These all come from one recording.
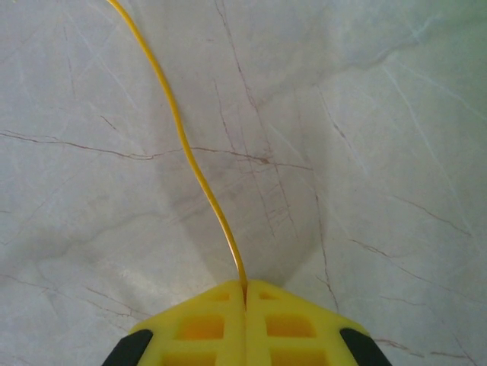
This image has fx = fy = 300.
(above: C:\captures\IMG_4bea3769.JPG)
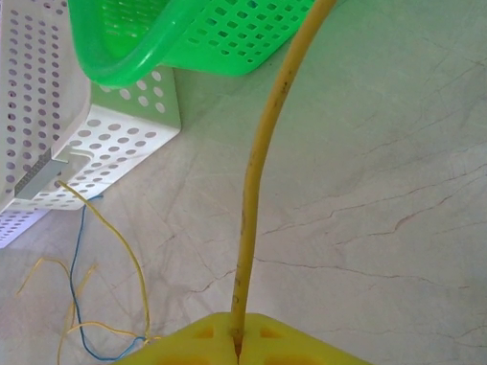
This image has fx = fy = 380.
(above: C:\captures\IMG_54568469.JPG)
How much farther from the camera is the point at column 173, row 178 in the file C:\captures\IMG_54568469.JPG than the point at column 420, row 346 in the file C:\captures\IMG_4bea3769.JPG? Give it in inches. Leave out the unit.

8.4

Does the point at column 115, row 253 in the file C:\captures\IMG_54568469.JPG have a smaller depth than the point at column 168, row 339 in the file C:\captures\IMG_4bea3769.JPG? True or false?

false

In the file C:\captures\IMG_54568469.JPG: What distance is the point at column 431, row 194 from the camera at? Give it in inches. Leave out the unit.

6.7

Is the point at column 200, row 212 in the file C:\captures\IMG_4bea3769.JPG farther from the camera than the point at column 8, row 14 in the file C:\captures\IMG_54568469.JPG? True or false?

false

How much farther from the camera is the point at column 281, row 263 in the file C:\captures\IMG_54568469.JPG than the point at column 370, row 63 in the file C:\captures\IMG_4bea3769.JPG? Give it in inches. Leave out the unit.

5.3

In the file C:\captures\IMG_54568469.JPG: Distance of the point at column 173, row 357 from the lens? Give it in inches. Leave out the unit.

2.8

